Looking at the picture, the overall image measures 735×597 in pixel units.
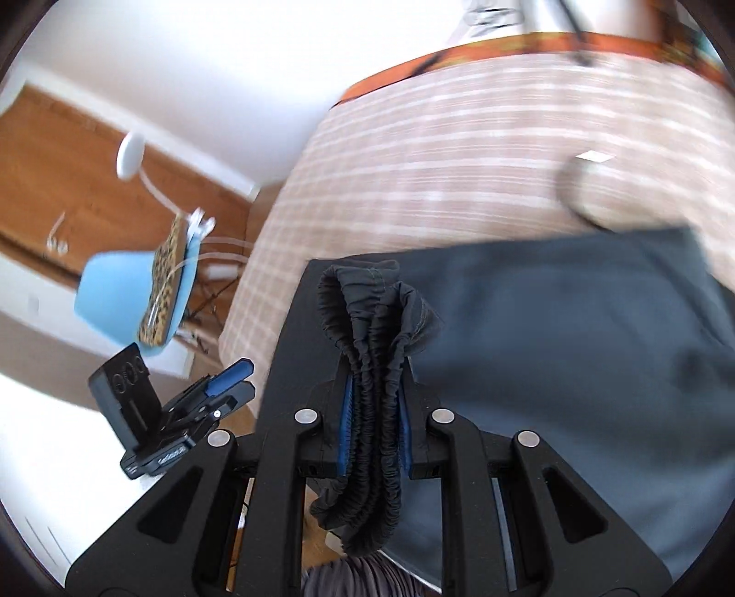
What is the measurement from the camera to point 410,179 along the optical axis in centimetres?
28.4

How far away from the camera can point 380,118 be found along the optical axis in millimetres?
373

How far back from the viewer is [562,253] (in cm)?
15.2

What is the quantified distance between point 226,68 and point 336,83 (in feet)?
1.120

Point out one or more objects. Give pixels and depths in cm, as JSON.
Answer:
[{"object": "gathered elastic waistband", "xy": [372, 331], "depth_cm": 10.8}, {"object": "blue chair", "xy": [124, 299], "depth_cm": 73.4}]

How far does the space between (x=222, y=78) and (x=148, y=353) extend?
2.723ft

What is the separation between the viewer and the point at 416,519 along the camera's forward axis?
0.156 meters

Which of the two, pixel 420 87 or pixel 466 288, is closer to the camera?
pixel 466 288

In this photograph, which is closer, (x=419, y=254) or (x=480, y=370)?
(x=480, y=370)

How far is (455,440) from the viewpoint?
65mm

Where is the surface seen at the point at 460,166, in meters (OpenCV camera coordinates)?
(0.088, -0.119, 0.247)

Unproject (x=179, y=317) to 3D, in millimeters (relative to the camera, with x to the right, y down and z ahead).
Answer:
(-462, 69, 584)

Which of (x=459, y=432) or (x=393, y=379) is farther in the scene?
(x=393, y=379)

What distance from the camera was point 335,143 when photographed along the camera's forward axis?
43.2 cm

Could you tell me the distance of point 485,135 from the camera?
0.783 feet

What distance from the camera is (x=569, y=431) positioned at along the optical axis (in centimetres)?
12.2

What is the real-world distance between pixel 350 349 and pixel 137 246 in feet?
4.340

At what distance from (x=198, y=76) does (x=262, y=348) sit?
0.857 m
